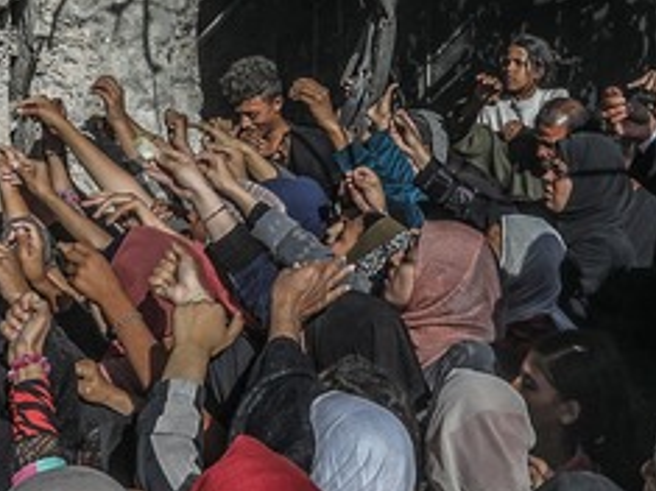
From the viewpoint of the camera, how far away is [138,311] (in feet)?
12.1

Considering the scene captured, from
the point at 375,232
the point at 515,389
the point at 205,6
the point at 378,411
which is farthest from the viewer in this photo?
the point at 205,6

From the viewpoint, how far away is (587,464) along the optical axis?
324 cm

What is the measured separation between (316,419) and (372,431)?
203mm

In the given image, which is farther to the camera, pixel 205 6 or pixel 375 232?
pixel 205 6

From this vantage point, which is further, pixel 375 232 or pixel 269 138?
pixel 269 138

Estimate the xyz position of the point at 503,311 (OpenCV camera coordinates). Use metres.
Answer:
(0.67, 0.25, 4.03)

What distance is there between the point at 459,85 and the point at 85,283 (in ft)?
15.4

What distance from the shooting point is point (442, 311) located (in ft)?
12.2

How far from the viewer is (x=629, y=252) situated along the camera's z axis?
14.6ft

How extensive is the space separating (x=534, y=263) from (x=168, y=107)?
1911mm

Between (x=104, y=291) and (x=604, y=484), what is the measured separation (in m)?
1.72

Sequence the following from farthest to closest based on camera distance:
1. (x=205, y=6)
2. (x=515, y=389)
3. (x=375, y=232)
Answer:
(x=205, y=6) > (x=375, y=232) > (x=515, y=389)

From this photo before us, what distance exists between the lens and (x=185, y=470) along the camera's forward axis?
9.12ft

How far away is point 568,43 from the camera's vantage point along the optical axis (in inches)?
294

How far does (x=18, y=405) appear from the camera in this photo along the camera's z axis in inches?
129

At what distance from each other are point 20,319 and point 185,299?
609 mm

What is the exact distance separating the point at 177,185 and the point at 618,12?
442cm

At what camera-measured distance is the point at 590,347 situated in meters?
3.35

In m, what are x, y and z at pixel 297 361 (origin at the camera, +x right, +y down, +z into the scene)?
(-0.08, 0.33, 3.12)

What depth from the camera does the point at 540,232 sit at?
4192 millimetres

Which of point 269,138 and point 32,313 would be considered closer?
point 32,313

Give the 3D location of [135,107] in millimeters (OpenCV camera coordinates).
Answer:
(-854, -615, 4990)
